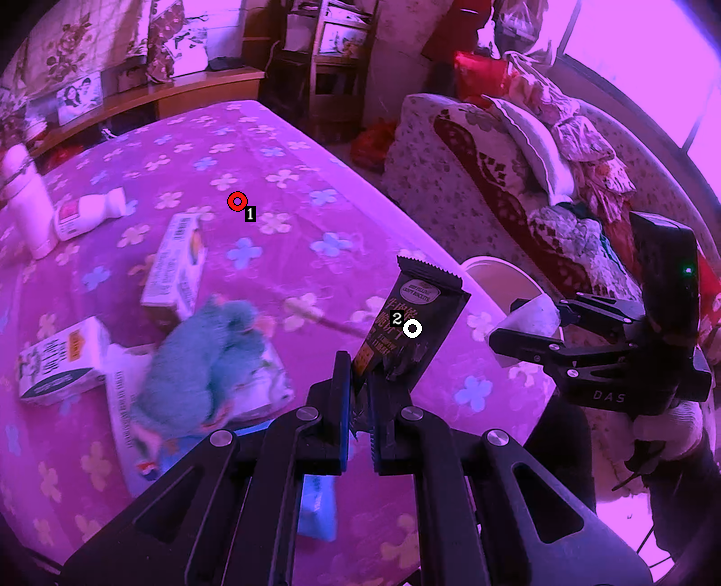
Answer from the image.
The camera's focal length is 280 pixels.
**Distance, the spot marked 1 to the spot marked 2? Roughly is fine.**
30 cm

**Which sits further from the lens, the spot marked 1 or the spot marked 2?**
the spot marked 1

